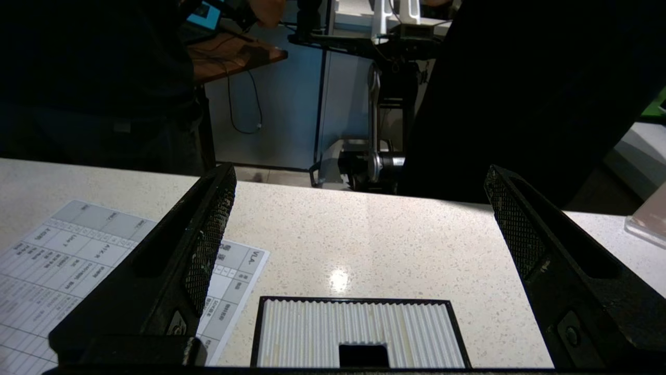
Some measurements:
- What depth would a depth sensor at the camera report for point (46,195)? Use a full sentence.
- The range from the camera to point (46,195) is 18.1 in.
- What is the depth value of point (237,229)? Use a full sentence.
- The estimated depth of point (237,229) from the camera is 18.1 in.
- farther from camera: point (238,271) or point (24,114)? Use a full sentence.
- Depth comparison of point (238,271) and point (24,114): the farther is point (24,114).
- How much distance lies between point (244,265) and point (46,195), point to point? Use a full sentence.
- The distance of point (244,265) from point (46,195) is about 12.0 in.
